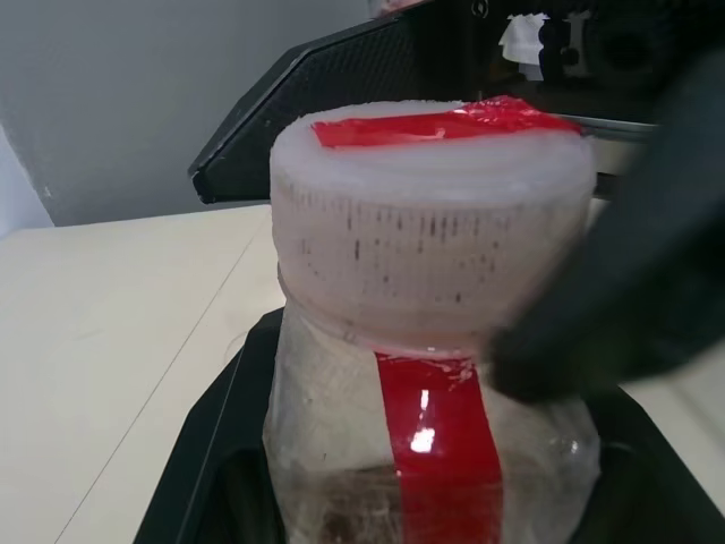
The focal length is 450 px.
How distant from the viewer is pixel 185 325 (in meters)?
0.38

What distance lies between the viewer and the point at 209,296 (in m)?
0.41

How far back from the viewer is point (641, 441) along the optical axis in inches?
2.48

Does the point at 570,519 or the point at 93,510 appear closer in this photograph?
the point at 570,519

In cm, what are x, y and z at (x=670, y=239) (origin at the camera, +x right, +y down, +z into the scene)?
(4.4, -0.5, 6.5)

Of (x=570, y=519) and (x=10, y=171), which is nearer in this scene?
(x=570, y=519)

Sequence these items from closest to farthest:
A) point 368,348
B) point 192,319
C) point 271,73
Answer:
point 368,348 < point 271,73 < point 192,319

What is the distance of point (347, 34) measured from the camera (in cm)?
8.5

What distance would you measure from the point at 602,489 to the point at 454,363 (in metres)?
0.03

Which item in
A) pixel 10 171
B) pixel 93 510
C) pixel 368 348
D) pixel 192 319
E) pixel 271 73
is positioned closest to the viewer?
pixel 368 348

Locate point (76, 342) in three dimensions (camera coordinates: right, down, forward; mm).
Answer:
(-242, 58, 373)

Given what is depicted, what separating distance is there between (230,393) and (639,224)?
0.07 meters

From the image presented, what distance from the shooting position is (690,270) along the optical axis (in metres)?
0.06

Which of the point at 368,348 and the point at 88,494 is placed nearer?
the point at 368,348

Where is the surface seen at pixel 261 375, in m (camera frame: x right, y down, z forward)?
(-0.015, 0.015, 0.067)

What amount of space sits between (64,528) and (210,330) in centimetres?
16.5

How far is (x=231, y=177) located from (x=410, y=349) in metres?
0.04

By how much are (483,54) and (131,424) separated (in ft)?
0.96

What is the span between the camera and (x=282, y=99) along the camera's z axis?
0.253ft

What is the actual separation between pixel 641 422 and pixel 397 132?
0.184 ft

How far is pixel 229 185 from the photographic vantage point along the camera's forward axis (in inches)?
2.75

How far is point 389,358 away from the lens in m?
0.06

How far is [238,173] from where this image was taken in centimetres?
7.1
